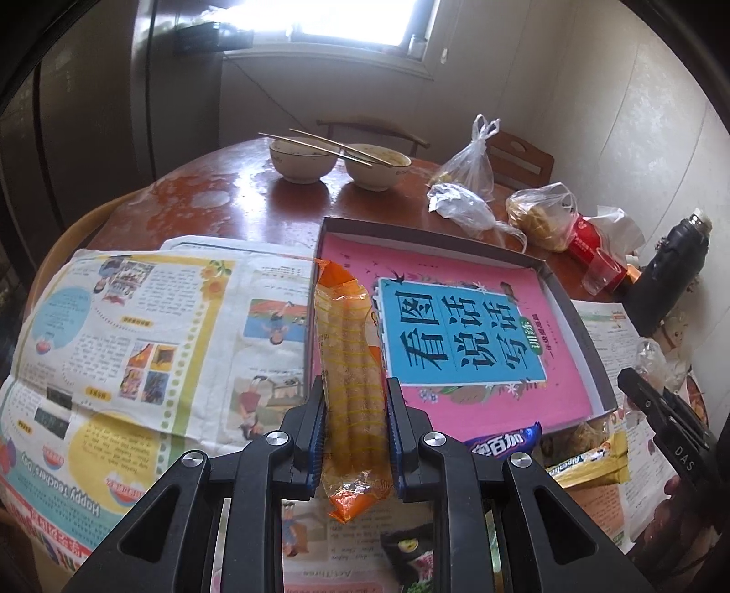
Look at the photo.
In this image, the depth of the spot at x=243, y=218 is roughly 12.8 inches.
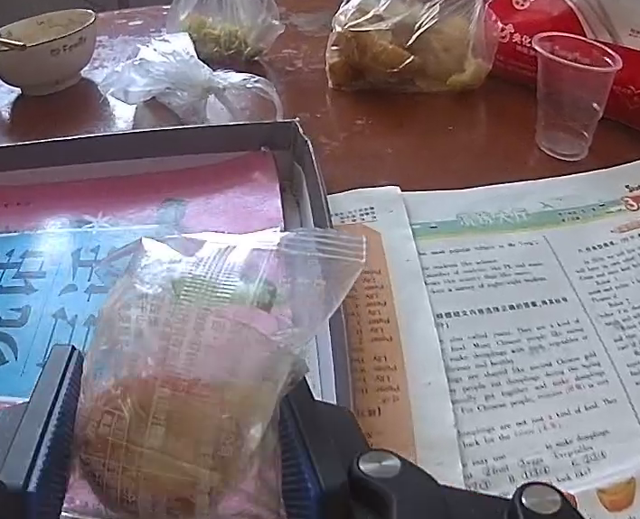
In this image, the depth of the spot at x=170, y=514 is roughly 3.7 inches.
